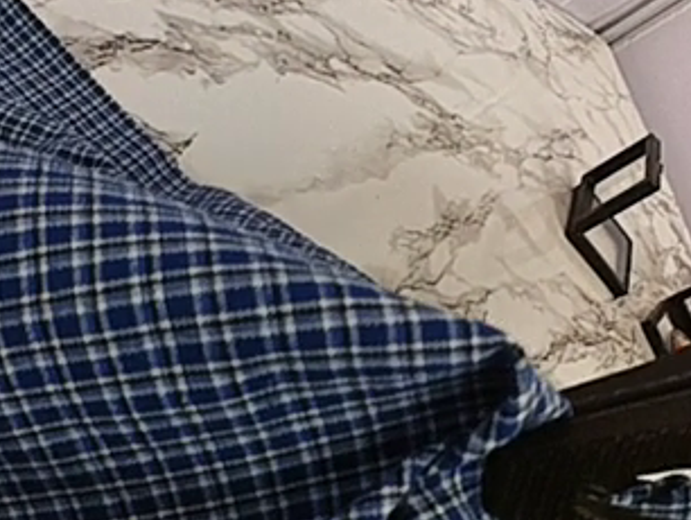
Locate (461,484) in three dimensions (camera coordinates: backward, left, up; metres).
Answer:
(-0.118, -0.019, -0.036)

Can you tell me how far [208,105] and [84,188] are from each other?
0.788 ft

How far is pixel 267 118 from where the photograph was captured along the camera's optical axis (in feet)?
1.218

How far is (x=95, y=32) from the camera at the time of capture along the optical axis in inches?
12.56

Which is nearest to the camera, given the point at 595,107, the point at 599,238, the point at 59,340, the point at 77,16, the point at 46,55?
the point at 59,340

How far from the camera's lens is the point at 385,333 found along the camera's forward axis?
109mm

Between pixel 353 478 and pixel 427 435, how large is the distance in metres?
0.015

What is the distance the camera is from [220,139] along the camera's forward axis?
1.124 ft

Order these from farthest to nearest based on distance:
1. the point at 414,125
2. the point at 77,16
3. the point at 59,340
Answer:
the point at 414,125 > the point at 77,16 > the point at 59,340

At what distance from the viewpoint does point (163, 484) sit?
0.407 feet

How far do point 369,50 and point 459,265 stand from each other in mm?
147

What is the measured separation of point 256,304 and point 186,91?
253mm

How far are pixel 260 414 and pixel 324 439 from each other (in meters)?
0.011

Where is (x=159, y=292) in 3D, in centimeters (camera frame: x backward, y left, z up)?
(-11.2, 2.8, -0.5)

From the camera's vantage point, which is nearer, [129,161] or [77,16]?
[129,161]

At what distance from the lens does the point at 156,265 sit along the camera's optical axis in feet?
0.366

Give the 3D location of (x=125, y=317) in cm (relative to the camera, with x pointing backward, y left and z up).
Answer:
(-11.2, 3.3, -0.8)

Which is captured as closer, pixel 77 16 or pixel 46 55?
pixel 46 55

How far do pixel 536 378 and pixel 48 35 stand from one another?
0.839ft

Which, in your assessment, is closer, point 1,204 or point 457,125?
point 1,204

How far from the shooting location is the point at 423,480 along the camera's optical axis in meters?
0.115

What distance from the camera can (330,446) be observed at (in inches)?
4.68

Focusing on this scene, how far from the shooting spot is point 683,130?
0.798 metres
